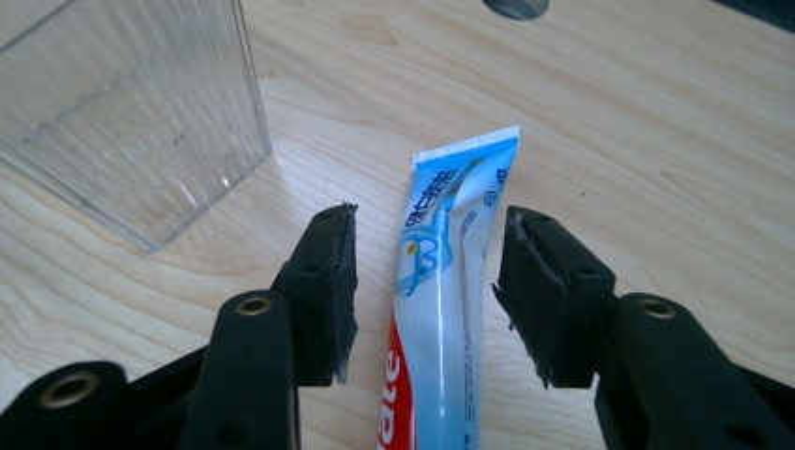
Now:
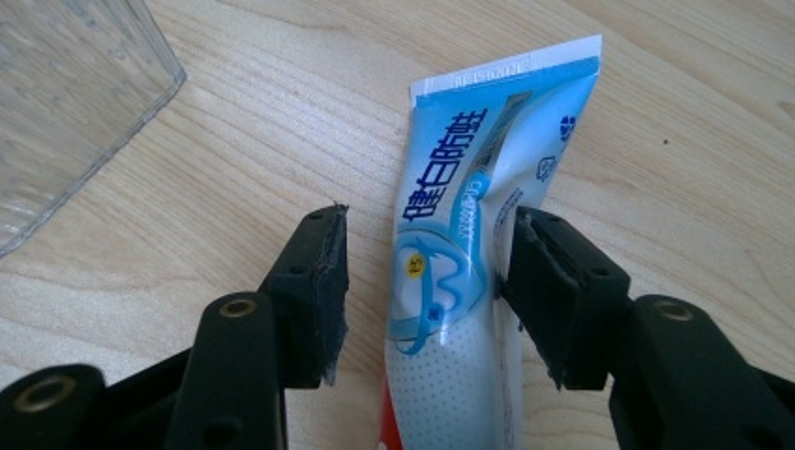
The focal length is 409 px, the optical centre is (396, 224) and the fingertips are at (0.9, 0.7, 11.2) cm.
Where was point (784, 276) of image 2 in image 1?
[670, 283]
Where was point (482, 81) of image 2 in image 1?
[455, 152]
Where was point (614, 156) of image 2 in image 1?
[547, 202]
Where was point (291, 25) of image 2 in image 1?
[337, 120]
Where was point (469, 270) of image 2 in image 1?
[441, 246]
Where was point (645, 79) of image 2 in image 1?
[568, 155]
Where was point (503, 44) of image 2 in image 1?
[472, 133]
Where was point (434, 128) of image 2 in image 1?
[425, 180]
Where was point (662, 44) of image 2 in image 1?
[579, 134]
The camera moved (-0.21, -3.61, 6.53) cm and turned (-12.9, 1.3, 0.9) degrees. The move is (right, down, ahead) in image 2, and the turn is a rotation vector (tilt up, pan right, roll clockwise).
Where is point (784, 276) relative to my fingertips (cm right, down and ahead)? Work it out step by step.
Match in image 1: (670, 283)
Lens distortion: small
With the camera's turn undone = (670, 283) rotated by (12.9, -1.3, -0.9) degrees = (655, 186)
Disparity in x = 655 − 784 = -129 px
Pixels from centre = 655 − 396 = 259 px
Depth = (focal length × move right − pixels from centre × move ahead) ÷ disparity = (409 × (-0.21) − 259 × 6.53) ÷ (-129) = (-85.89 − 1691.27) ÷ (-129) = -1777.16 ÷ (-129) = 13.8 cm
Right of the camera = (x − centre x) × depth ÷ focal length = (784 − 396) × 13.8 ÷ 409 = 13.1 cm
Down from the camera = (y − centre y) × depth ÷ focal length = (276 − 224) × 13.8 ÷ 409 = 1.8 cm
Offset = (right, down, depth) − fingertips = (13.1, 1.8, 13.8) − (0.9, 0.7, 11.2) = (12.2, 1.1, 2.6) cm
Between the fingers? no
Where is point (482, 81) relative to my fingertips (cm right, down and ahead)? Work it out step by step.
Match in image 1: (455, 152)
Lens distortion: small
With the camera's turn undone = (455, 152) rotated by (12.9, -1.3, -0.9) degrees = (447, 51)
Disparity in x = 447 − 482 = -35 px
Pixels from centre = 447 − 396 = 51 px
Depth = (focal length × move right − pixels from centre × move ahead) ÷ disparity = (409 × (-0.21) − 51 × 6.53) ÷ (-35) = (-85.89 − 333.03) ÷ (-35) = -418.92 ÷ (-35) = 12.0 cm
Right of the camera = (x − centre x) × depth ÷ focal length = (482 − 396) × 12.0 ÷ 409 = 2.5 cm
Down from the camera = (y − centre y) × depth ÷ focal length = (81 − 224) × 12.0 ÷ 409 = -4.2 cm
Offset = (right, down, depth) − fingertips = (2.5, -4.2, 12.0) − (0.9, 0.7, 11.2) = (1.6, -4.9, 0.8) cm
Between the fingers? no
